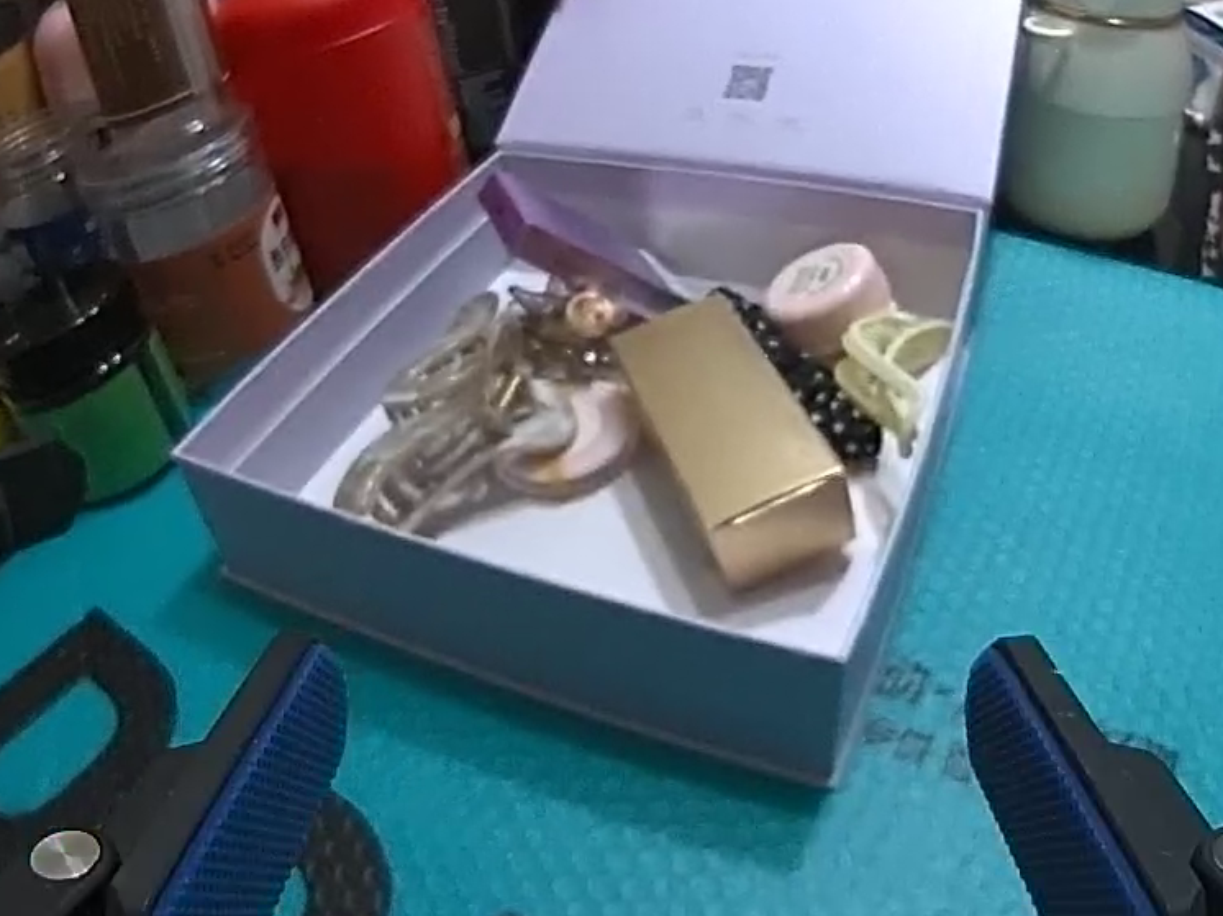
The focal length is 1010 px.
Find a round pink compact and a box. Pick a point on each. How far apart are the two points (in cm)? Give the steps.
Round pink compact: at (836, 284), depth ≈ 37.7 cm
Box: at (772, 63), depth ≈ 42.3 cm
Offset across the image ≈ 10.3 cm
Depth offset = 42.3 − 37.7 = 4.6 cm
Straight-line distance = √(offset across the image² + depth offset²) = √(10.3² + 4.6²) = 11.3 cm
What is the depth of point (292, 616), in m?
0.315
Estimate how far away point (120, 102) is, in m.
0.360
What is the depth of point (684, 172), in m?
0.420
